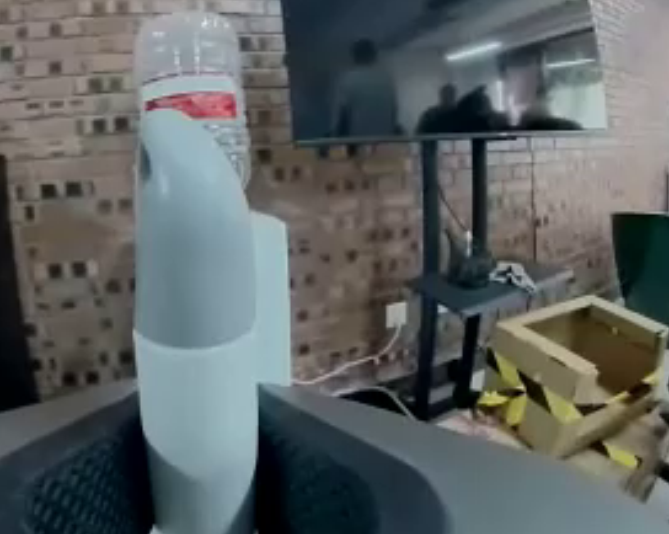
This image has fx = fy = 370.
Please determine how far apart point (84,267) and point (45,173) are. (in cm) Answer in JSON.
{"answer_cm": 31.0}

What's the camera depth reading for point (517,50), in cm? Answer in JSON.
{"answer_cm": 102.9}

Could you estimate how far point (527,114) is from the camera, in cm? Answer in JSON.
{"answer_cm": 109.4}

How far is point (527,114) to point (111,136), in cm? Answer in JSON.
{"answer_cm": 126.4}

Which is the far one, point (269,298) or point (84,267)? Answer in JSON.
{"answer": "point (84,267)"}

